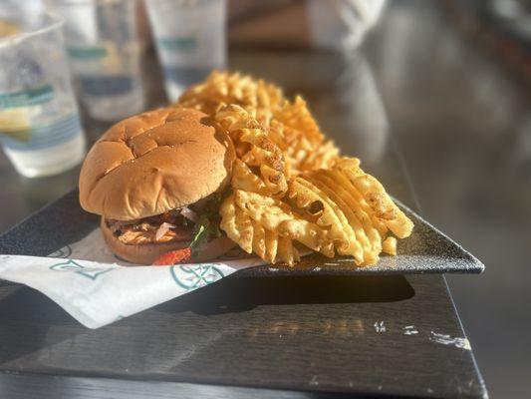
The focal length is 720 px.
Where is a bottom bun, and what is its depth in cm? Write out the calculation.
Location: (162, 248)
Edges: (107, 243), (231, 248)
Apparent span = sqrt((231 - 107)^2 + (248 - 243)^2) = 124 px
Real span: about 8.9 cm
Depth = focal length * real span / apparent span = 720 * 8.9 / 124 = 51.7 cm
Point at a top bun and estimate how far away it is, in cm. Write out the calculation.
Location: (155, 164)
Edges: (80, 190), (229, 140)
Apparent span = sqrt((229 - 80)^2 + (190 - 140)^2) = 157 px
Real span: about 11.2 cm
Depth = focal length * real span / apparent span = 720 * 11.2 / 157 = 51.4 cm
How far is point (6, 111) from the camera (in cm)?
64.7
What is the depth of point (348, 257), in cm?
50.3
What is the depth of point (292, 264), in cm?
48.9
